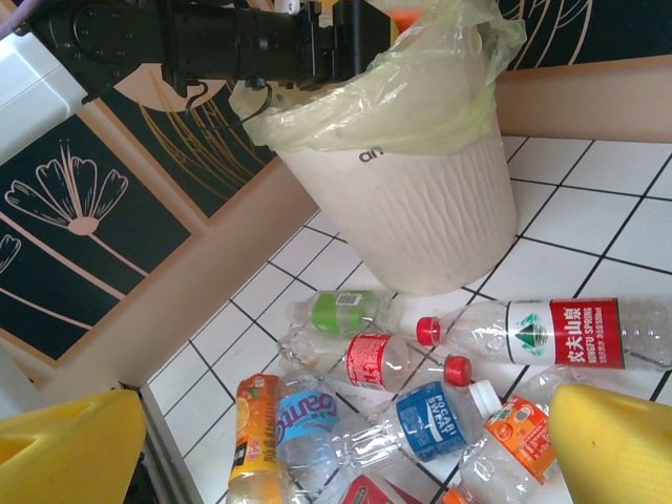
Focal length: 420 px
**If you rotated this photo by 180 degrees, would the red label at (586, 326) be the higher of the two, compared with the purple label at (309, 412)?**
no

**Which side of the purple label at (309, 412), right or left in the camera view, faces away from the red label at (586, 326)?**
left

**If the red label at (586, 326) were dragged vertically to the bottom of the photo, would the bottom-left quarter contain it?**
no

